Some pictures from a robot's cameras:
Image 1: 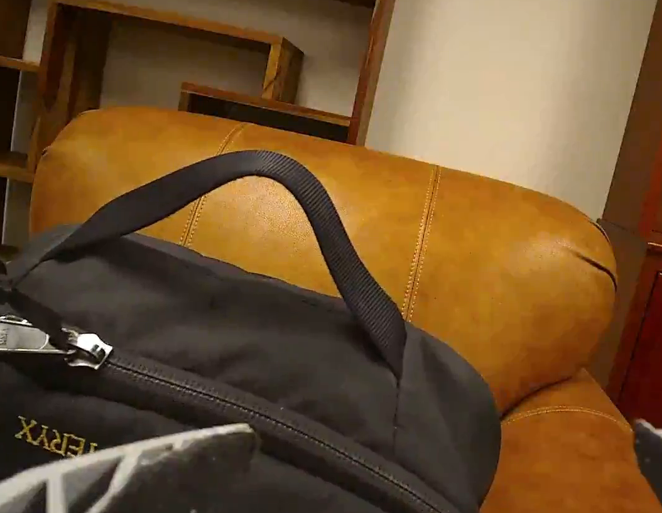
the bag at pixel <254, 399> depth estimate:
19 centimeters.
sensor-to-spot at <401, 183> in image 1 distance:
83 centimeters.
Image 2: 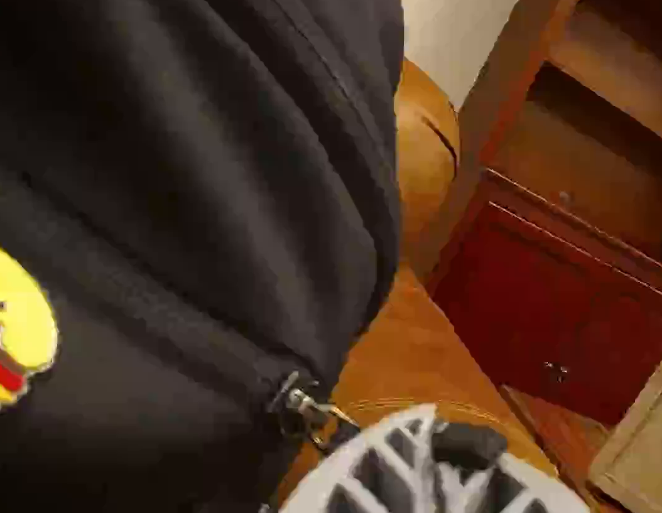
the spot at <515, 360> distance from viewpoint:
160 centimeters.
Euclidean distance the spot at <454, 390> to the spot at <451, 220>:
106 centimeters.
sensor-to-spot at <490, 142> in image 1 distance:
176 centimeters.
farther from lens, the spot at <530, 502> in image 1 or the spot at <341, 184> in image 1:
The spot at <341, 184> in image 1.
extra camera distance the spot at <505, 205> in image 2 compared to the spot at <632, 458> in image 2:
92 centimeters.
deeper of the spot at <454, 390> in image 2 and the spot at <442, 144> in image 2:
The spot at <442, 144> in image 2.
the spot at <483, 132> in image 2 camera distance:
155 centimeters.
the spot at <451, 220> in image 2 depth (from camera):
151 centimeters.
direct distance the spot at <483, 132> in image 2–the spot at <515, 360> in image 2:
62 centimeters.
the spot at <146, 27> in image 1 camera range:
184 centimeters.
